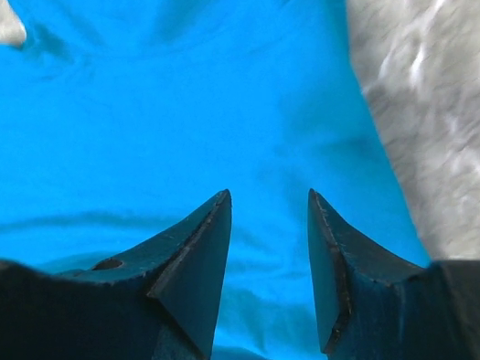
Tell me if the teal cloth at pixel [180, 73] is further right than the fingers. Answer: No.
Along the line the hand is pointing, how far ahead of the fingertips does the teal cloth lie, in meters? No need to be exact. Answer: Around 0.09 metres.
